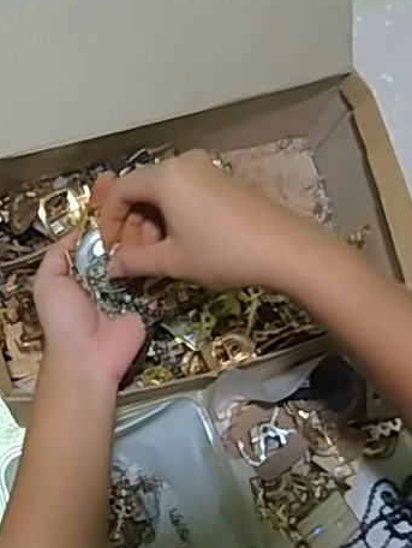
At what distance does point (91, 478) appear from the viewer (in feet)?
1.283

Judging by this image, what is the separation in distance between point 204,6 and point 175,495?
377 millimetres

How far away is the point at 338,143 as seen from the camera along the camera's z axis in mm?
621

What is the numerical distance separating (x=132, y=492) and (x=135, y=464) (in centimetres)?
2.2

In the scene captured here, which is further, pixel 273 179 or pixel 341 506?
pixel 273 179

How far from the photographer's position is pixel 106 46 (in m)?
0.519

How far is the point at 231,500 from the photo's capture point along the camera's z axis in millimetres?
499

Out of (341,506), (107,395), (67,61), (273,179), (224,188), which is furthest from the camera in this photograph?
(273,179)

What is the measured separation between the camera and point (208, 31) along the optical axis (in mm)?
544

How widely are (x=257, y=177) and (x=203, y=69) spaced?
0.131 metres

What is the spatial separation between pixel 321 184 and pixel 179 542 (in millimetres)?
342

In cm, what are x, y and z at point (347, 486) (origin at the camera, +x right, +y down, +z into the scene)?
(11.2, 17.1, 55.9)

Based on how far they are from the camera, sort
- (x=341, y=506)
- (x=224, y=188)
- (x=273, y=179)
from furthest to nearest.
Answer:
(x=273, y=179) → (x=341, y=506) → (x=224, y=188)

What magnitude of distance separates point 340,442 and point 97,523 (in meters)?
0.249

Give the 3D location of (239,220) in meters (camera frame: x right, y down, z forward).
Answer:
(0.016, -0.027, 0.363)

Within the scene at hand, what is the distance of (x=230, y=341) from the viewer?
543 millimetres

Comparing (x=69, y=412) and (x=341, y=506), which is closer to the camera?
(x=69, y=412)

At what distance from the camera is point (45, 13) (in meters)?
0.495

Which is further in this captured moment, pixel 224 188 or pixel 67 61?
pixel 67 61

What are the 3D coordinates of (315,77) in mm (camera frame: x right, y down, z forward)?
(83, -153, 573)

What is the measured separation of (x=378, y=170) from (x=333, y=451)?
0.735ft

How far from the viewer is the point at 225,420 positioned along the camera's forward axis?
55.9 centimetres

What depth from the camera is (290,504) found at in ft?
1.835
